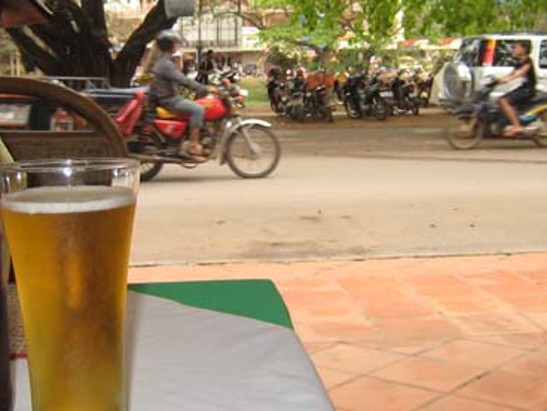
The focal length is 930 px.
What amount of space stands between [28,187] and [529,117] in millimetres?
12137

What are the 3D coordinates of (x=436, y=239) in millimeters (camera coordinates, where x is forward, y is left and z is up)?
(6220, -1093, -229)

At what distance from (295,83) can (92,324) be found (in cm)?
1997

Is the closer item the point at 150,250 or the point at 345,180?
the point at 150,250

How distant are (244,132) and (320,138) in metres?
5.74

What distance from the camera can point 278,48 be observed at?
32465 mm

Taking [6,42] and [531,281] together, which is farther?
[6,42]

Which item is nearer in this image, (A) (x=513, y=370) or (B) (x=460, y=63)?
(A) (x=513, y=370)

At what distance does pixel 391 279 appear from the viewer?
480cm

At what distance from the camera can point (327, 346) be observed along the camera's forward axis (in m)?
3.71

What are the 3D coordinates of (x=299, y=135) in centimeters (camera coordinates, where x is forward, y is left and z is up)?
(1583, -44, 119)

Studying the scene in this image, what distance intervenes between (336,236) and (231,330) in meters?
5.18

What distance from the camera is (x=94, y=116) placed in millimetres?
2067

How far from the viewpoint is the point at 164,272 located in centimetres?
517

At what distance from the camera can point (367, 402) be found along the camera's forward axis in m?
3.08

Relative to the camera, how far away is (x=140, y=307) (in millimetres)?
1329

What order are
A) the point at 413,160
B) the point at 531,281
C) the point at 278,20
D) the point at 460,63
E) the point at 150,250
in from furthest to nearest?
the point at 278,20 → the point at 460,63 → the point at 413,160 → the point at 150,250 → the point at 531,281

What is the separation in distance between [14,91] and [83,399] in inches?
49.8

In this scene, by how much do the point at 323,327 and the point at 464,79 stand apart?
10.4 m

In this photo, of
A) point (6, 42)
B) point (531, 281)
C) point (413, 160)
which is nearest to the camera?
point (531, 281)

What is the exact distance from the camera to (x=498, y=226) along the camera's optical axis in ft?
21.8

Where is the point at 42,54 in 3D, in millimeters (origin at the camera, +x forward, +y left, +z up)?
(16581, 4098, 2694)

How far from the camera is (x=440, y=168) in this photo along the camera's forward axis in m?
10.2
